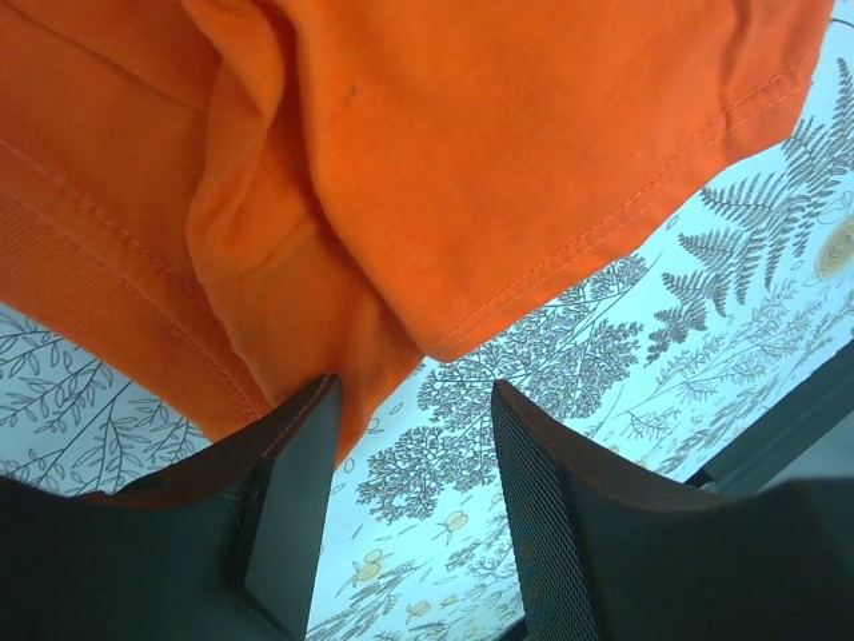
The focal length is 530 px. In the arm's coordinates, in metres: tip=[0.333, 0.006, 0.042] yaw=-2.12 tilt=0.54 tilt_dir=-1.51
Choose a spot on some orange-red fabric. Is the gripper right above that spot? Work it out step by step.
Orange-red fabric: at (259, 196)
Going straight down, the gripper lands at: (396, 368)
Gap right in the image ≈ -0.032 m
Gap up in the image ≈ 0.059 m
Image right, in the arm's axes = (cos(yaw), sin(yaw)) = (cos(-2.12), sin(-2.12)) = (-0.522, -0.853)
Image up, in the arm's axes = (-sin(yaw), cos(yaw)) = (0.853, -0.522)
Move = gap right * image right + gap up * image up = -0.032 * (-0.522, -0.853) + 0.059 * (0.853, -0.522) = (0.067, -0.004) m
Goal = tip + move = (0.333, 0.006) + (0.067, -0.004) = (0.400, 0.002) m
Length of the move = sqrt(0.067^2 + (-0.004)^2) = 0.067 m
Lined up (within 0.02 m)? 0.067 >= 0.02, so no
